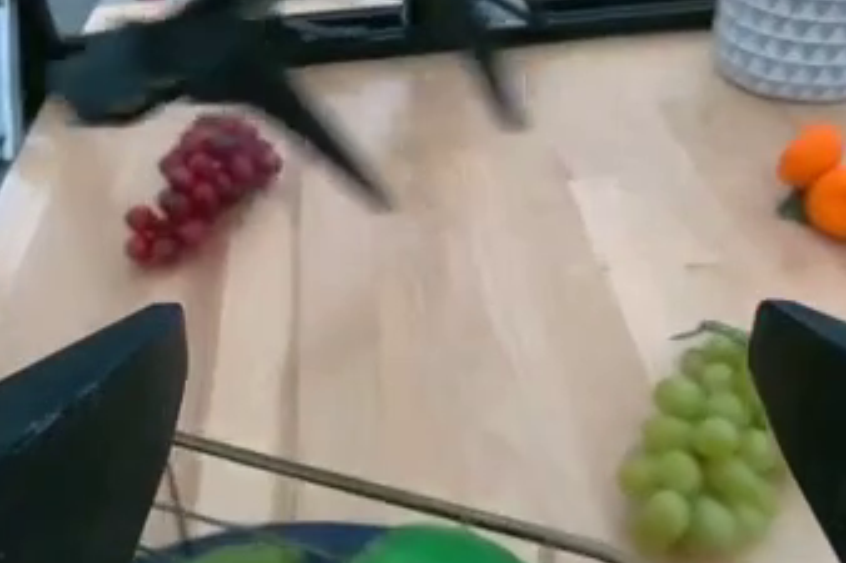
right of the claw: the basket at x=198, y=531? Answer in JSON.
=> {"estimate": false}
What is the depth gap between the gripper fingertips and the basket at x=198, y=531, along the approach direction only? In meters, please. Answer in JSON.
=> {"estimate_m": 0.199}
